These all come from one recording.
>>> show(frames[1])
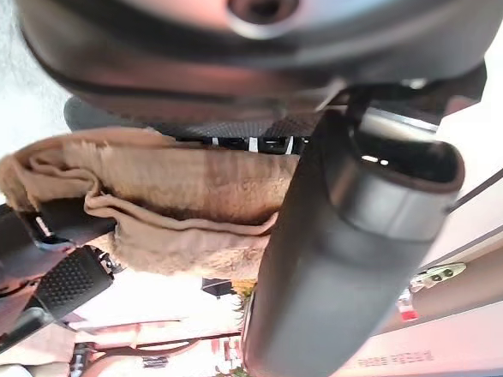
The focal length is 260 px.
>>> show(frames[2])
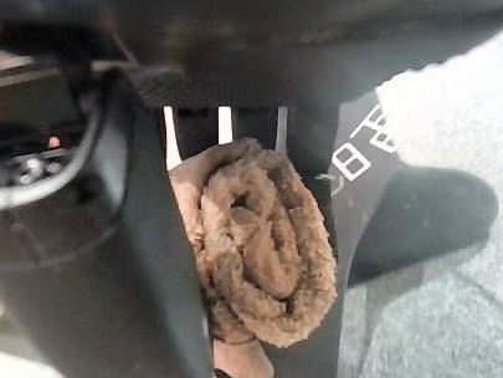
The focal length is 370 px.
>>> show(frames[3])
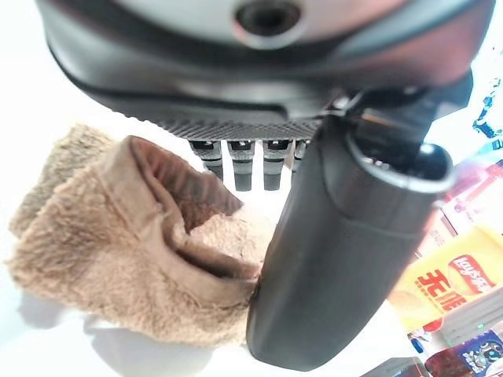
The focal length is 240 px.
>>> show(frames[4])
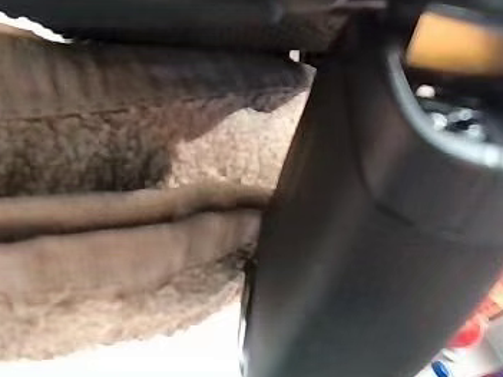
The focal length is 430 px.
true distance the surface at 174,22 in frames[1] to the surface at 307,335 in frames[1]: 84 millimeters.
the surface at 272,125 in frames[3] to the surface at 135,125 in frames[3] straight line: 188 millimeters.
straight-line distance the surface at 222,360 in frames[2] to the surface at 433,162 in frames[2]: 496 millimeters.
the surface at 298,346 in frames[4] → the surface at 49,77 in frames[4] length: 65 millimeters.
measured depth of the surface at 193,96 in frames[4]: 83 millimeters.
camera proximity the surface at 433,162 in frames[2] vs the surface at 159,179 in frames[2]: The surface at 159,179 in frames[2].
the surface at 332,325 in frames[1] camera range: 72 millimeters.
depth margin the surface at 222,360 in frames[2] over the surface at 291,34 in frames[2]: 44 millimeters.
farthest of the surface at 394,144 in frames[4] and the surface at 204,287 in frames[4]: The surface at 204,287 in frames[4].
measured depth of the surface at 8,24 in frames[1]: 537 millimeters.
